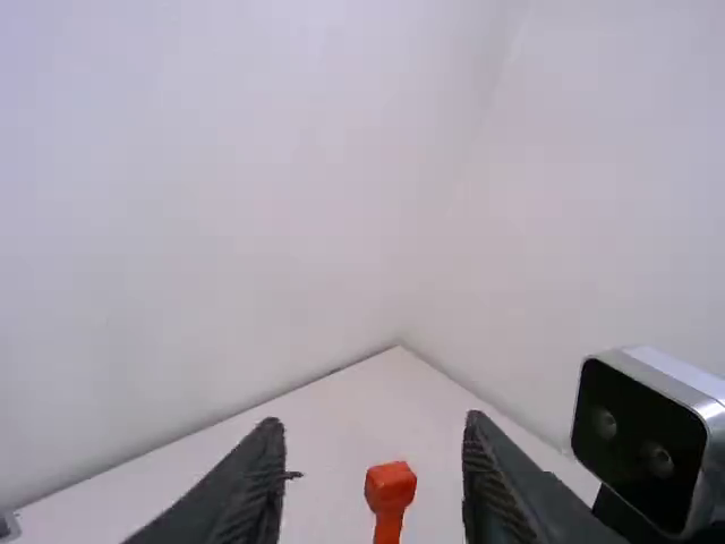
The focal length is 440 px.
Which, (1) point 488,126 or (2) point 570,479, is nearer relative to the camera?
(2) point 570,479

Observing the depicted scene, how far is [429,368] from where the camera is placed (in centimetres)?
102.9

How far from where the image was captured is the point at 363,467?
26.69 inches

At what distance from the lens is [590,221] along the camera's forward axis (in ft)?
2.653

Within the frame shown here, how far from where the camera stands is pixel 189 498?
0.061m

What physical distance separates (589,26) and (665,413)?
2.787 ft

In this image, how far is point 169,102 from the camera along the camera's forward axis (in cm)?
42.0

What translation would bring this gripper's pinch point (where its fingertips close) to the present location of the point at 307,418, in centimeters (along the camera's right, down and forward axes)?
(-10.8, 20.2, 64.0)

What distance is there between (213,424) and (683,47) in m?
0.943

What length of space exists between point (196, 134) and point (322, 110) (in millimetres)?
178

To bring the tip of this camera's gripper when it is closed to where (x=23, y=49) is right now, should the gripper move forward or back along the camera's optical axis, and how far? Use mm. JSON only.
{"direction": "forward", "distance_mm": 230}

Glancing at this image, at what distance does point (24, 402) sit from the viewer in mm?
435

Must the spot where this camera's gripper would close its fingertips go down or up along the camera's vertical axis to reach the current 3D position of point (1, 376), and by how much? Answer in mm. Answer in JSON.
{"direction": "down", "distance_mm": 59}

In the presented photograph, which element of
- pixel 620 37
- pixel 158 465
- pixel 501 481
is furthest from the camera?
pixel 620 37

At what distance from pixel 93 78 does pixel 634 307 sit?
0.845 meters

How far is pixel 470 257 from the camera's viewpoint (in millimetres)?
955

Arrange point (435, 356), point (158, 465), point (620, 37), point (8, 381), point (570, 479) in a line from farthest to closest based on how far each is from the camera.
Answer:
point (435, 356) > point (570, 479) > point (620, 37) > point (158, 465) > point (8, 381)

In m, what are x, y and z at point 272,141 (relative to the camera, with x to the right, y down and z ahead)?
(-0.120, -0.163, 0.532)

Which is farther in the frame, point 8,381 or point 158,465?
point 158,465

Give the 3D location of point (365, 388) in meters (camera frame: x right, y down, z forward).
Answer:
(-0.014, 0.220, 0.870)

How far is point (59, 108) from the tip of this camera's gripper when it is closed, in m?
0.403

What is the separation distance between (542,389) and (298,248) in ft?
1.908

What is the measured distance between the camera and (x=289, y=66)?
0.502 meters

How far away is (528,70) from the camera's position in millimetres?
835

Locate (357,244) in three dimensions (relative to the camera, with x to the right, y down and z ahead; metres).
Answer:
(-0.026, -0.055, 0.762)

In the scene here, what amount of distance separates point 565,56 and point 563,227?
30.9cm

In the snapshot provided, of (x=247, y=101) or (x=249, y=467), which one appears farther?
(x=247, y=101)
